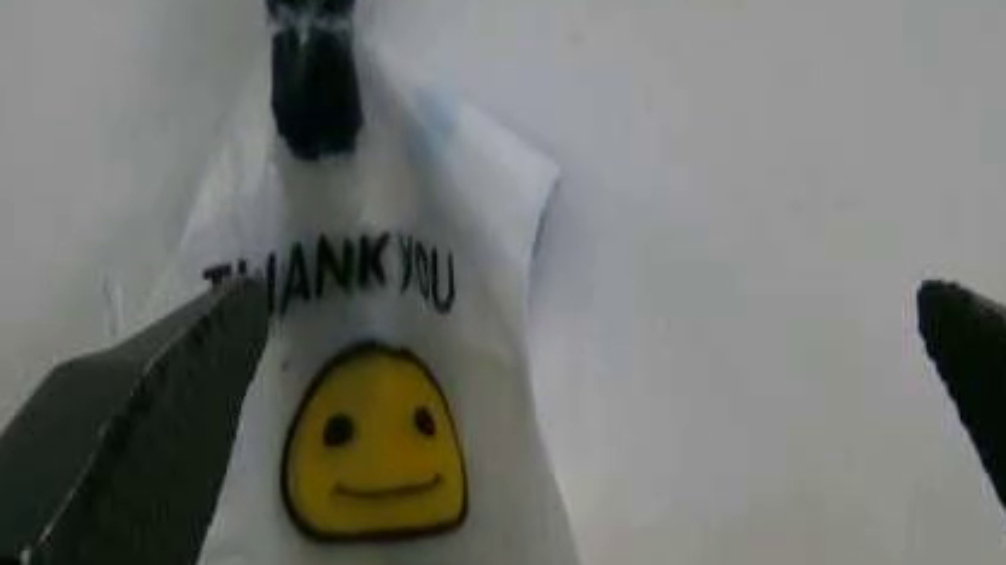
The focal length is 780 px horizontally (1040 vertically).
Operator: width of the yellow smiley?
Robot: 9.1cm
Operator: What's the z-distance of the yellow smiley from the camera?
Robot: 43.0cm
